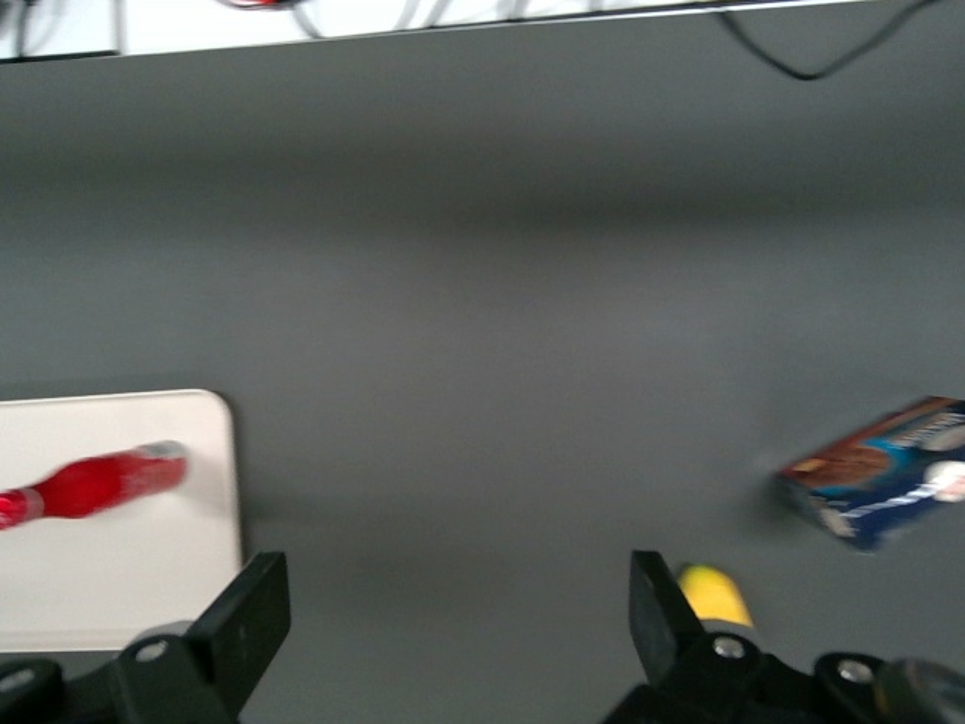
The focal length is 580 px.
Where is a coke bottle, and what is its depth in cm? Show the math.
Location: (92, 486)
Opposite edges: (86, 459), (101, 511)
Apparent size = √((101 - 86)² + (511 - 459)²) = 54 px
Physical size ≈ 4.6 cm
Depth = focal length × physical size / apparent size = 580 × 4.6 / 54 = 49.4 cm
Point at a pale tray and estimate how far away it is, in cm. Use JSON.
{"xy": [134, 573], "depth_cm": 60.7}
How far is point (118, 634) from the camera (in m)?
0.61
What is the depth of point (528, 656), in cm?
56.8
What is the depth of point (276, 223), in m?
0.59
